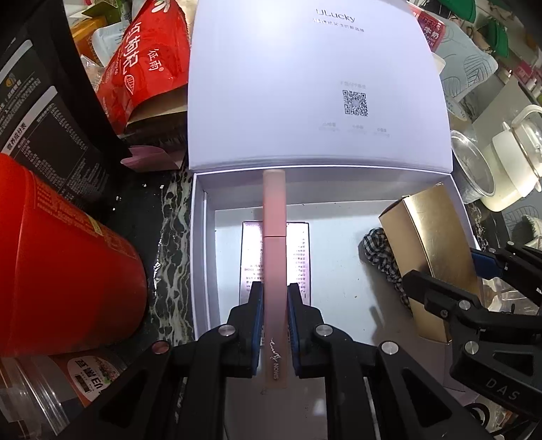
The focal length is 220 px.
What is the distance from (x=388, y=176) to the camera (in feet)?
0.486

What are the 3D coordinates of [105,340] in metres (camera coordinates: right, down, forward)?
(-0.116, 0.081, 0.098)

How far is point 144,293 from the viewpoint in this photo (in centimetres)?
14.0

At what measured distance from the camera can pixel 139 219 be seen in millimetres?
173

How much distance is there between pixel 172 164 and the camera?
181mm

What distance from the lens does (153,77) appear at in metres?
0.112

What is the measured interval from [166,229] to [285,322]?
0.127 metres

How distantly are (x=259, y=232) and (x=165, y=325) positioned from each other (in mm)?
107

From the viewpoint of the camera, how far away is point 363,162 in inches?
5.31

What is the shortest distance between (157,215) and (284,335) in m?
0.147

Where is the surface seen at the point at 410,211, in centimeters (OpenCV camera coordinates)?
(8.0, -0.6, 10.6)

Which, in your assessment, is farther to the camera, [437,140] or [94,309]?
[437,140]

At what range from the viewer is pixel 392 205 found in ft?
0.395

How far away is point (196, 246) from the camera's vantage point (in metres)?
0.116

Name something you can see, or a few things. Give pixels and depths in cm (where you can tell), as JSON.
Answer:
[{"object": "pink tube", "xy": [273, 261], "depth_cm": 11.1}, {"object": "open white box", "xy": [203, 248], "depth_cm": 12.9}, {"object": "red canister", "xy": [55, 275]}]

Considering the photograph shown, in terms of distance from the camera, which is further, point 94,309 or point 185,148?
point 185,148

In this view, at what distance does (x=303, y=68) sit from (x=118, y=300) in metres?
0.193

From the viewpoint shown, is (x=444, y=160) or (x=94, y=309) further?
(x=444, y=160)
